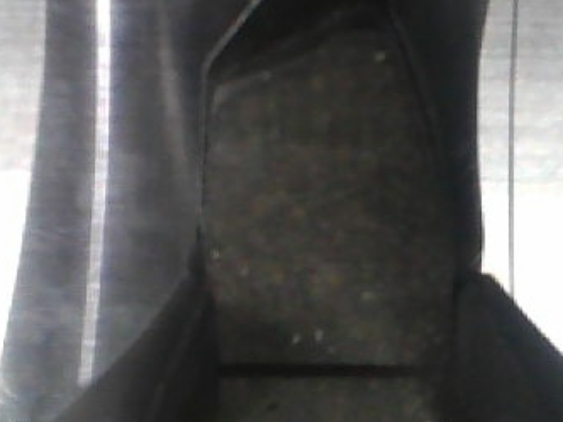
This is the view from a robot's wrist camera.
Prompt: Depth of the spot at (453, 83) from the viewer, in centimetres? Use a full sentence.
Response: The spot at (453, 83) has a depth from the camera of 12.2cm.

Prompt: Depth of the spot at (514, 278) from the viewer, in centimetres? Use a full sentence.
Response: The spot at (514, 278) has a depth from the camera of 13.8cm.

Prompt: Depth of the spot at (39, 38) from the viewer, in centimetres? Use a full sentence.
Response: The spot at (39, 38) has a depth from the camera of 12.2cm.

